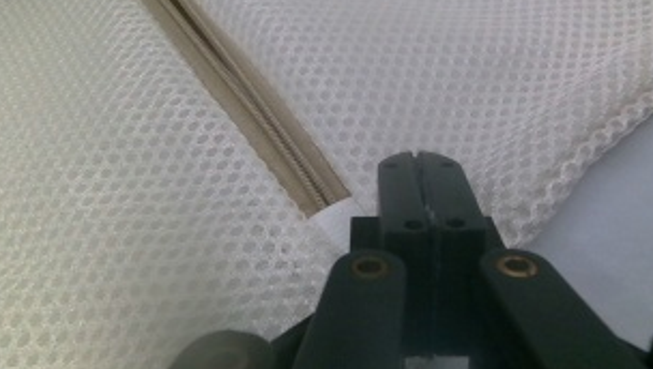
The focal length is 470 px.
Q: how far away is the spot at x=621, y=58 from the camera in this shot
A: Roughly 10.3 cm.
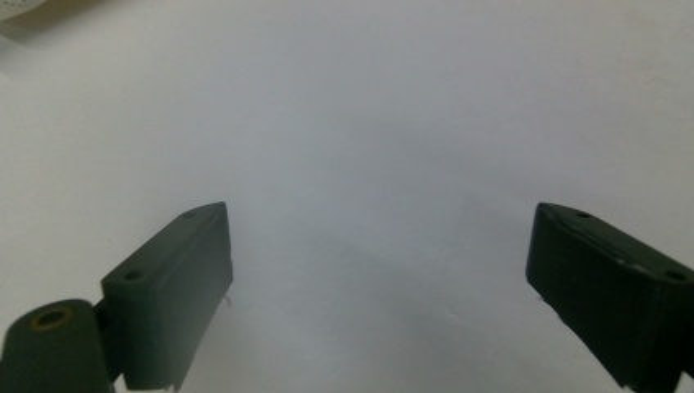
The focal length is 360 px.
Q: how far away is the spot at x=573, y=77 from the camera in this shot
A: Roughly 21.5 cm.
